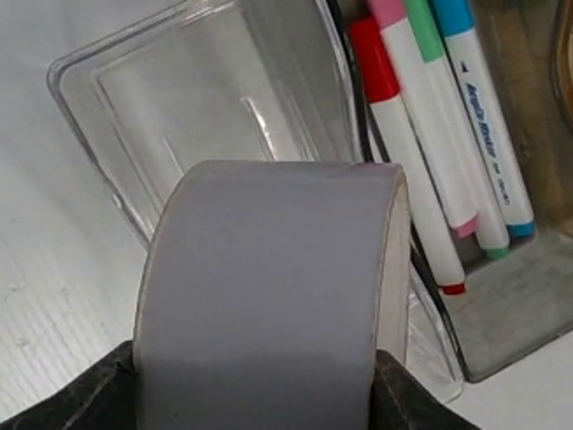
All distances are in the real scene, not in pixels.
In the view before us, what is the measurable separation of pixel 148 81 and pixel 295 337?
6.28 inches

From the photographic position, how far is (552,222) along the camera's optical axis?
0.989ft

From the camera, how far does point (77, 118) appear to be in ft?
0.833

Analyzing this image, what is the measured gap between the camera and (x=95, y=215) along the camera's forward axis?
26.3cm

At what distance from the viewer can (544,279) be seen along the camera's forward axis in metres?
0.285

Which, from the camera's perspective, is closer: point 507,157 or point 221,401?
point 221,401

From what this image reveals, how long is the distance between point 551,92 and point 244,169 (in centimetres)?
15.3

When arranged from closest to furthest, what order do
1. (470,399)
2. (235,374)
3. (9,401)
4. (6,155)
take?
(235,374) < (6,155) < (9,401) < (470,399)

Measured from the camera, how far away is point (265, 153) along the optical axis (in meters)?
0.274

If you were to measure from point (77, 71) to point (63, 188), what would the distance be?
4.3cm

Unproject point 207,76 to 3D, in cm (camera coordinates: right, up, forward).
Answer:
(-2.9, 5.1, 26.2)

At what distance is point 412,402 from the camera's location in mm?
105

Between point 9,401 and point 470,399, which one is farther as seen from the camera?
point 470,399

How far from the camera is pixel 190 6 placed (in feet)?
0.833

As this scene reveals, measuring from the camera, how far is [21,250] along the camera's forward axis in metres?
0.259

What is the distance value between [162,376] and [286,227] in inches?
1.46

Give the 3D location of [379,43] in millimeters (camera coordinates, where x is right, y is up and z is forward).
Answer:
(35, 63, 263)

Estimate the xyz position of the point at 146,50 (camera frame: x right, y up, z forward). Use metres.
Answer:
(-0.051, 0.059, 0.254)

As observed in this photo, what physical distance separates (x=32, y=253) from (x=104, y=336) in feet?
0.143

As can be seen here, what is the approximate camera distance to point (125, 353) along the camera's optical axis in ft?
0.437

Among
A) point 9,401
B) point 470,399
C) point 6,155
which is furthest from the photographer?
point 470,399

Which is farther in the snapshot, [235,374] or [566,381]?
[566,381]

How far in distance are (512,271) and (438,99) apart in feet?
0.279
